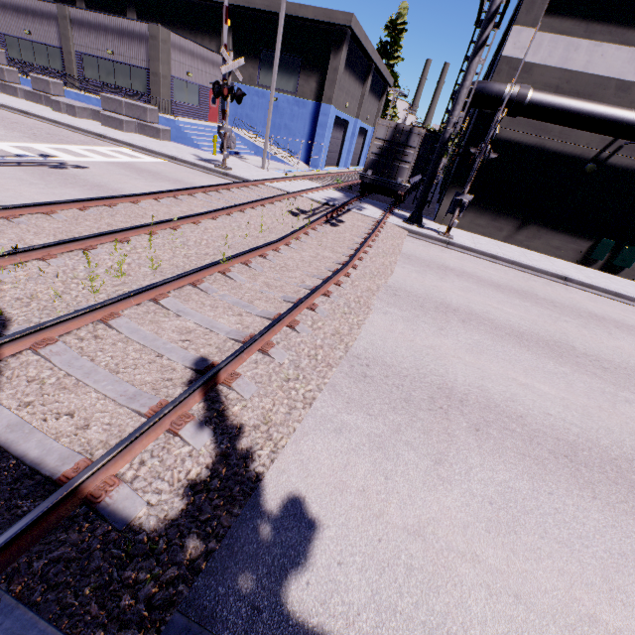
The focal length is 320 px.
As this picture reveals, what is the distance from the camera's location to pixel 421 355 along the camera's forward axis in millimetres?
6020

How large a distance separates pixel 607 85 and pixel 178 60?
26.1 metres

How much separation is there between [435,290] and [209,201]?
326 inches

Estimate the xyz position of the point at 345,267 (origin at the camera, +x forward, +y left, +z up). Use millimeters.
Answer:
(8477, -755, 1338)

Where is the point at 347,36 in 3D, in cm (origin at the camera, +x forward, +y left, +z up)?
(2436, -232, 2158)

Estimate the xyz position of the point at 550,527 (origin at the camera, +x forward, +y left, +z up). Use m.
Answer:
(3.55, -2.60, -2.35)

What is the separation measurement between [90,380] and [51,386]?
363mm

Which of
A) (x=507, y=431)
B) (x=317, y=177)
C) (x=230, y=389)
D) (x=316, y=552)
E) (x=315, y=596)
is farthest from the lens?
(x=317, y=177)

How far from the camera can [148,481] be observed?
112 inches

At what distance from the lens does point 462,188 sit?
1656cm

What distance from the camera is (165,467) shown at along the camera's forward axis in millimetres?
2977

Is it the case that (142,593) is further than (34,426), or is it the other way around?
(34,426)

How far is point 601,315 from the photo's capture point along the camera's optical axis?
10797 millimetres

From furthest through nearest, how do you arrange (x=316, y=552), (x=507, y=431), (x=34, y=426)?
(x=507, y=431), (x=34, y=426), (x=316, y=552)

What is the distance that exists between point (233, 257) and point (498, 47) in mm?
24780

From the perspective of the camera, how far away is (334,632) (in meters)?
2.40

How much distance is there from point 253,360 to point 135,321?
187 cm

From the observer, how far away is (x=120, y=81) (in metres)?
23.7

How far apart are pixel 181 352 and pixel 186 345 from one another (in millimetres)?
196

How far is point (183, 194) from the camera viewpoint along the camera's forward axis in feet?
37.2

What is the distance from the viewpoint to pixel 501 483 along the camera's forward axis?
3908 millimetres

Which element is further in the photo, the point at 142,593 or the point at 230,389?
the point at 230,389

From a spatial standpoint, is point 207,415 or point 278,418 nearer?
point 207,415
